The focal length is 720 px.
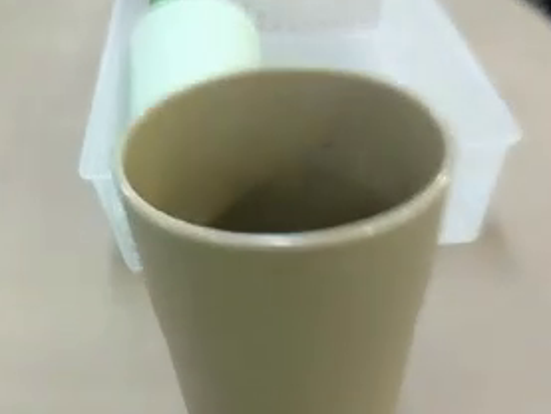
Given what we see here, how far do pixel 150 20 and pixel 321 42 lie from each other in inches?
8.05

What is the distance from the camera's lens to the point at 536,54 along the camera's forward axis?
1.930 ft

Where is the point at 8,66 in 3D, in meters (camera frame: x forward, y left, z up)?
(0.624, 0.241, 0.132)

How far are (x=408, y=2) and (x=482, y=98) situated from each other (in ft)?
0.509

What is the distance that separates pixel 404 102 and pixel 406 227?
0.055 m

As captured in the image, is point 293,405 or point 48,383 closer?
point 293,405

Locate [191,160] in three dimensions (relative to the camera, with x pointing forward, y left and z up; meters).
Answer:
(0.212, 0.024, 0.014)

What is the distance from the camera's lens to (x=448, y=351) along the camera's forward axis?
0.328 meters

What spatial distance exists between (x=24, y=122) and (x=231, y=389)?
40.7cm

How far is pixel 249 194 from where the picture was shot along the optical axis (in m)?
0.229

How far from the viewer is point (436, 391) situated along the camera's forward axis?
0.310 metres

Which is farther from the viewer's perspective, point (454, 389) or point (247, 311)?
point (454, 389)

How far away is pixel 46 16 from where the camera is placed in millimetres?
724

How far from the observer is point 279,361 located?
0.172m

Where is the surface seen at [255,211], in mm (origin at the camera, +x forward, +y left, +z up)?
(232, 6, -2)

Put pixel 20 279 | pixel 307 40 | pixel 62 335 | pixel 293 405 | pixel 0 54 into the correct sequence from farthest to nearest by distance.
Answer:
pixel 0 54, pixel 307 40, pixel 20 279, pixel 62 335, pixel 293 405

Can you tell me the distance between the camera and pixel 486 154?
0.341 meters

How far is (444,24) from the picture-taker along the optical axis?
1.422ft

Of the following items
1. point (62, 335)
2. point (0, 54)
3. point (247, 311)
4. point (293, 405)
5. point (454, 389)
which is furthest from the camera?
point (0, 54)

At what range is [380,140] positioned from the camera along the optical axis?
21.0 cm

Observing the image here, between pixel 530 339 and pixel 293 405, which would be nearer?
pixel 293 405

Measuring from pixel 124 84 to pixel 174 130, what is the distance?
231 mm

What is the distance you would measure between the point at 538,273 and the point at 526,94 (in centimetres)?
21.0
